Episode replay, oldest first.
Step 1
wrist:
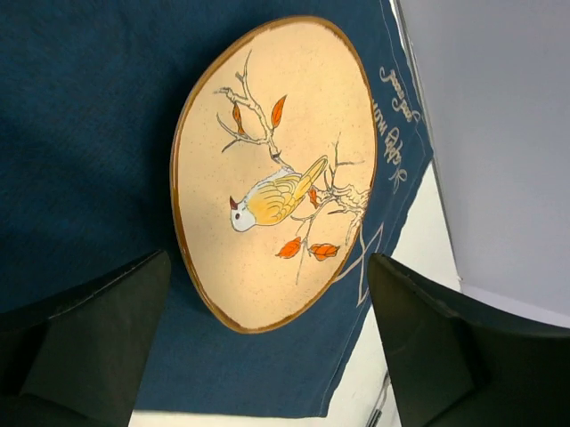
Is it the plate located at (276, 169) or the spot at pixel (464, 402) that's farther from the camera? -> The plate located at (276, 169)
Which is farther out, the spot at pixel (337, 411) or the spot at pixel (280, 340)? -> The spot at pixel (337, 411)
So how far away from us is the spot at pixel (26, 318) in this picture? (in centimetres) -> 7.5 centimeters
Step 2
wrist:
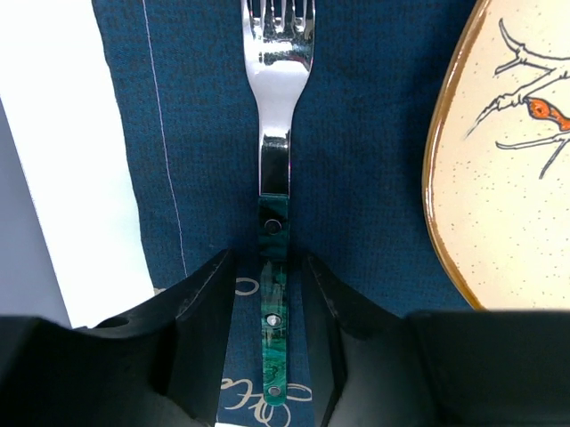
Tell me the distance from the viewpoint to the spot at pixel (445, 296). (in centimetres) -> 14.8 centimeters
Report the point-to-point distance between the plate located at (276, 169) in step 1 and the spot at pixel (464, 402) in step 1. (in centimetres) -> 17.6 centimeters
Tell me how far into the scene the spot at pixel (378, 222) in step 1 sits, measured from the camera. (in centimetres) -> 40.1 centimeters
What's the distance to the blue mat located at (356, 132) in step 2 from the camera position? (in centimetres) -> 12.7 centimeters
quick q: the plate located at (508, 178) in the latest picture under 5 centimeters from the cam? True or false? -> False
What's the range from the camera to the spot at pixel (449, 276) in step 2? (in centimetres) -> 12.0 centimeters
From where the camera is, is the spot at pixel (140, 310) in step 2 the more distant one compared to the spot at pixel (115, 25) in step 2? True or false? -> False
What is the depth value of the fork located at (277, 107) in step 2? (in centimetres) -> 12.4 centimeters
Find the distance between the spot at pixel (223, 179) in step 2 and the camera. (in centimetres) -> 14.2 centimeters
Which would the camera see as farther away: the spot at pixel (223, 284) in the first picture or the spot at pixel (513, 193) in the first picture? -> The spot at pixel (513, 193) in the first picture
